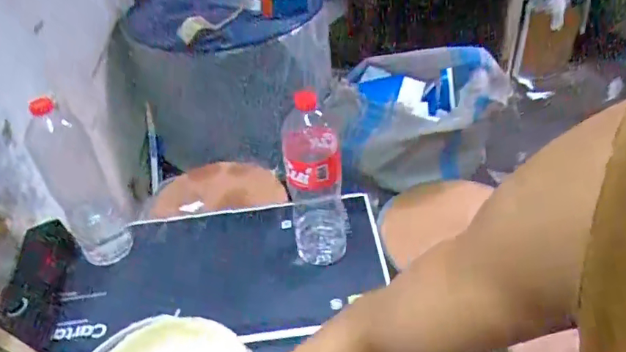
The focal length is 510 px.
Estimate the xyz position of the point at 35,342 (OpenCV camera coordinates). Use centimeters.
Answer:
(-45.0, 27.1, 82.7)

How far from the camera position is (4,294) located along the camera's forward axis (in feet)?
2.705

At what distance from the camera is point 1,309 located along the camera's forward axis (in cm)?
80.8

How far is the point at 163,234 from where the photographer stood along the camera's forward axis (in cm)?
102.3

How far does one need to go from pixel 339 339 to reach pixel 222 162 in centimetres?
119.8

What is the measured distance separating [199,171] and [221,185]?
3.40 inches

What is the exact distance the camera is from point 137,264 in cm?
101.7

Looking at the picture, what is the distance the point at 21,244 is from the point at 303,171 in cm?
54.3

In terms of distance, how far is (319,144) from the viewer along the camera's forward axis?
0.814 meters

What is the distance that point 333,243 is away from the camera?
915mm

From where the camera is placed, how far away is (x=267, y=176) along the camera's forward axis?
1550mm

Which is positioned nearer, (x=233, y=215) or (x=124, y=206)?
(x=233, y=215)

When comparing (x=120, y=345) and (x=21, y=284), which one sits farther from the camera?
(x=21, y=284)

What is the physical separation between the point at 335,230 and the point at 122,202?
3.001ft

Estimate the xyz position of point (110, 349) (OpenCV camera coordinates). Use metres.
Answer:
(-0.236, 0.202, 0.594)

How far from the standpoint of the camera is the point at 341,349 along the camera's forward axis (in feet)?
1.236

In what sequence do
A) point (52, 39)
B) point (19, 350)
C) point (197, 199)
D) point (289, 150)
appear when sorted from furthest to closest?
point (197, 199) → point (52, 39) → point (289, 150) → point (19, 350)

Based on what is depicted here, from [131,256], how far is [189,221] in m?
0.131

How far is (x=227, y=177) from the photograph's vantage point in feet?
5.122

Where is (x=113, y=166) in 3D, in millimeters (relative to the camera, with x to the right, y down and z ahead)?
(-582, -29, 1491)

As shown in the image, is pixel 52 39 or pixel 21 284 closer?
pixel 21 284

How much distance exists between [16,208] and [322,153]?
549 millimetres

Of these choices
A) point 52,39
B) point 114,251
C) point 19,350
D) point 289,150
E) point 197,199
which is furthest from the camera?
point 197,199
